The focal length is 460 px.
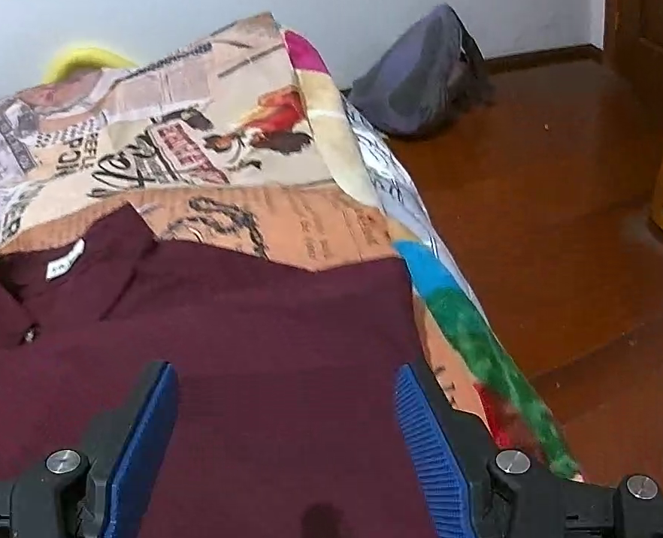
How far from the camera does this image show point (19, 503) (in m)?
0.056

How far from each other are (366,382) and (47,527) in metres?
0.195

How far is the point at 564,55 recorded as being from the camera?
1.749 metres

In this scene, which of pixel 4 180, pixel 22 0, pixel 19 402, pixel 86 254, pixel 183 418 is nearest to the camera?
pixel 183 418

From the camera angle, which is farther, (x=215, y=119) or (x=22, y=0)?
(x=22, y=0)

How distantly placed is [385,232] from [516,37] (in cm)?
173.5

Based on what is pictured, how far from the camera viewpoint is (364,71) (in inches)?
63.93

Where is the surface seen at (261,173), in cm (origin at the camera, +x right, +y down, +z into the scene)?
(-8.4, -11.6, 54.8)

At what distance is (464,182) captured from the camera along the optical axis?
4.178 ft

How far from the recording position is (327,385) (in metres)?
0.238

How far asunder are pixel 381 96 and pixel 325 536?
4.630 ft

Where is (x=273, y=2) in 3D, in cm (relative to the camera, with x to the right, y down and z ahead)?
(-17.4, -89.1, 136.4)

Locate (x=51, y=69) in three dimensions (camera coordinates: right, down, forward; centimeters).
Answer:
(-94.7, -69.0, 127.7)

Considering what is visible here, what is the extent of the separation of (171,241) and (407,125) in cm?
119.8

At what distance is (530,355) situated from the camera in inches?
34.21

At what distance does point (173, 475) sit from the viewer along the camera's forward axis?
20.3 cm

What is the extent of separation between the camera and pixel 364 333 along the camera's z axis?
0.261 meters

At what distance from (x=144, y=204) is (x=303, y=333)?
23.1 centimetres

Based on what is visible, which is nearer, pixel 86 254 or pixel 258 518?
pixel 258 518

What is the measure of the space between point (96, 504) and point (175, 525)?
0.144 meters

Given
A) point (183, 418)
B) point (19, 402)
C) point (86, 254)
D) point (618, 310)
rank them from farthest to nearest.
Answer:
point (618, 310) → point (86, 254) → point (19, 402) → point (183, 418)

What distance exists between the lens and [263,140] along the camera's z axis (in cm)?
60.4

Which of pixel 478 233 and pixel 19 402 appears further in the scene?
pixel 478 233
